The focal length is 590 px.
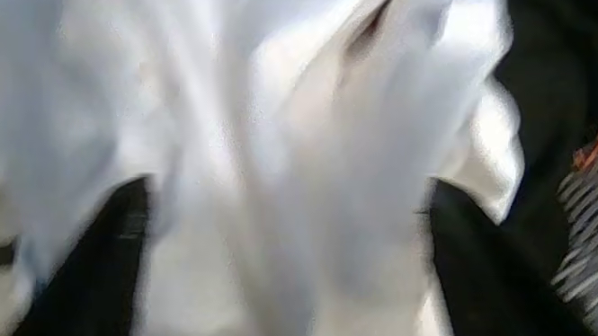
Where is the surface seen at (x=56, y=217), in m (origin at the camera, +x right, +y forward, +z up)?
(-0.085, 0.195, -0.017)

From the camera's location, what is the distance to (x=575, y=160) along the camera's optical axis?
367 mm

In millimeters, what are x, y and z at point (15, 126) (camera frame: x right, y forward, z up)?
(-104, 206, 16)

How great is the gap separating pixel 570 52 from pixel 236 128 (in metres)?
0.226

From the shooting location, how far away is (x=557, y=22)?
1.068ft

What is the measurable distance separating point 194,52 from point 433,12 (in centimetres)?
8.0

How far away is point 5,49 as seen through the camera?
20.5cm

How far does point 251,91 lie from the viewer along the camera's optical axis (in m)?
0.186

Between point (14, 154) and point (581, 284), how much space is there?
30.0 cm

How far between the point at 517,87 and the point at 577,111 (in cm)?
4.4

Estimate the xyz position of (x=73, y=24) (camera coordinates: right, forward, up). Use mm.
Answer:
(-74, 188, 47)

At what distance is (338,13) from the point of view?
19.5 centimetres

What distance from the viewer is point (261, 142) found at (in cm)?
18.7

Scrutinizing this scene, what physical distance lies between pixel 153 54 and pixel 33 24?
1.94 inches

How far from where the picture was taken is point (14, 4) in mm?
202

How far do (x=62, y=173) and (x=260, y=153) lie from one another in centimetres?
6.8

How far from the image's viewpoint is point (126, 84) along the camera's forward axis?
0.604 ft

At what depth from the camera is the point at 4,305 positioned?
59.1 centimetres
